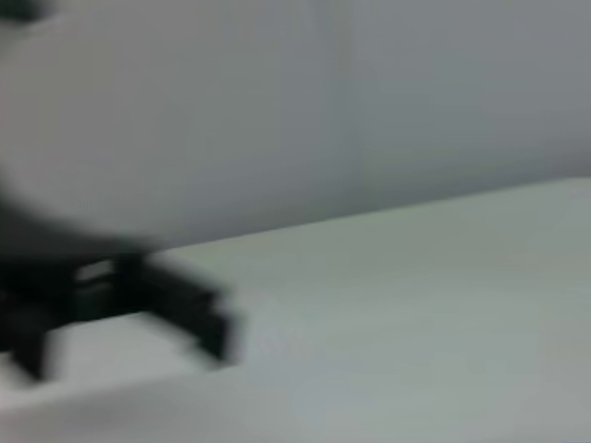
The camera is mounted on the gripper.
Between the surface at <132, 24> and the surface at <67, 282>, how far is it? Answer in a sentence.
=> They're about 51.2 cm apart.
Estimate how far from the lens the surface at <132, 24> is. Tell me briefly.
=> About 86.8 cm.
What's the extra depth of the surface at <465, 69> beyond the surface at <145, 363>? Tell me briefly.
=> About 33.3 cm further away.
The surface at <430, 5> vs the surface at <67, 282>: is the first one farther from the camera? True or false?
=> true
